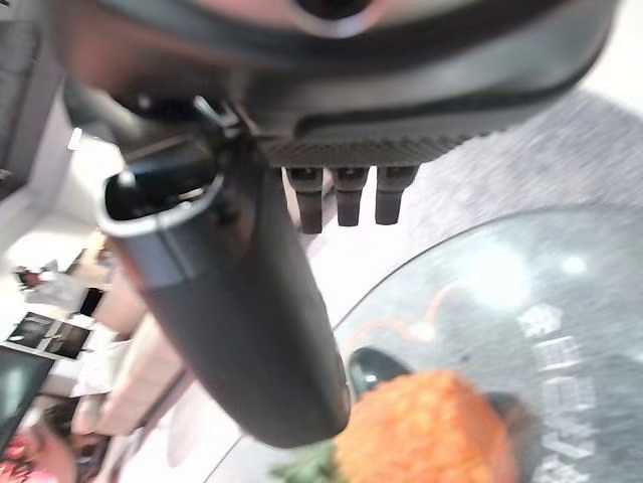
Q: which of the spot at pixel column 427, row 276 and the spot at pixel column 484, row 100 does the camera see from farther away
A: spot at pixel column 427, row 276
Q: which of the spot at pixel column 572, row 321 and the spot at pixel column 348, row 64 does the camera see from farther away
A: spot at pixel column 572, row 321
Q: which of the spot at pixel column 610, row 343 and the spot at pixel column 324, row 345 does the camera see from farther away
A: spot at pixel column 610, row 343
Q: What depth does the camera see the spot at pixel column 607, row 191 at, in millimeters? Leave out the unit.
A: 511
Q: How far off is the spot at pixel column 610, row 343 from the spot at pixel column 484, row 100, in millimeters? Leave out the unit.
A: 238
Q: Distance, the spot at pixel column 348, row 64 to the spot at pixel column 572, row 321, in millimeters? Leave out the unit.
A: 264
